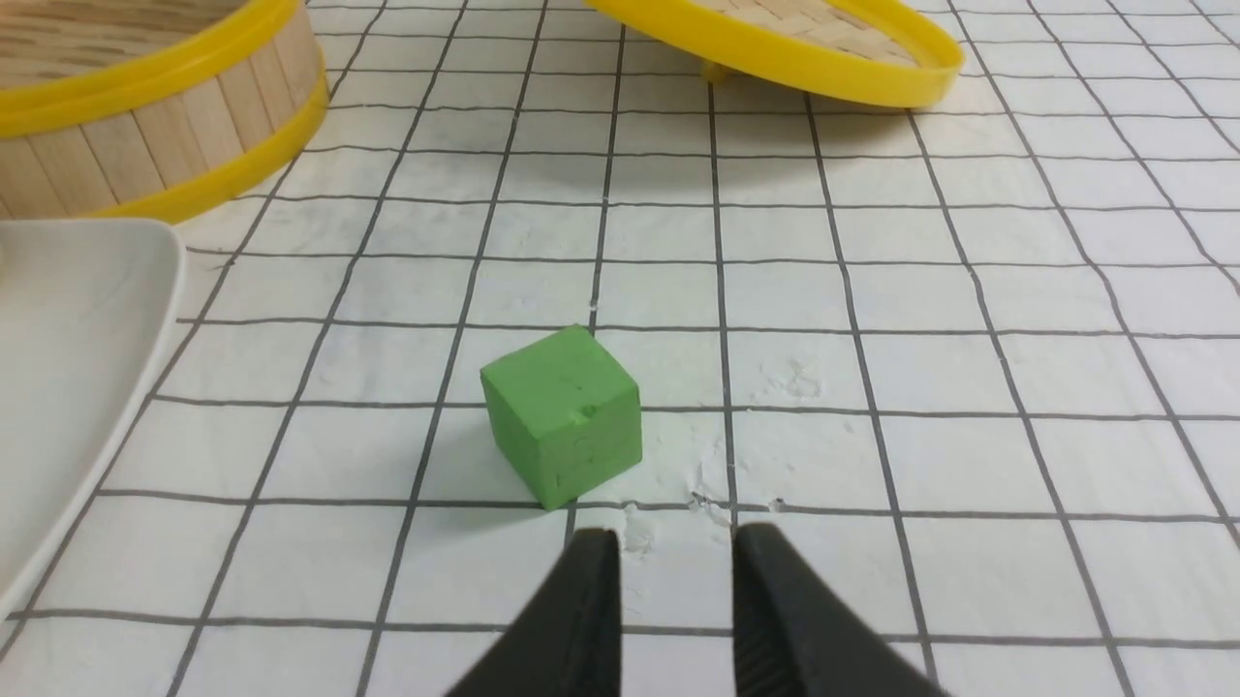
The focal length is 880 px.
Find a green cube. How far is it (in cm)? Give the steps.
Position in the image: (557, 385)
Edges: (528, 346), (604, 480)
Size in the image = √((604 − 528)² + (480 − 346)²) = 154 px
Actual size ≈ 4.6 cm
Depth = focal length × actual size ÷ size in the image = 880 × 4.6 ÷ 154 = 26.3 cm
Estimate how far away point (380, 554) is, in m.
0.250
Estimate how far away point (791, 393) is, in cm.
29.4
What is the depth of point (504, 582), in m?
0.244
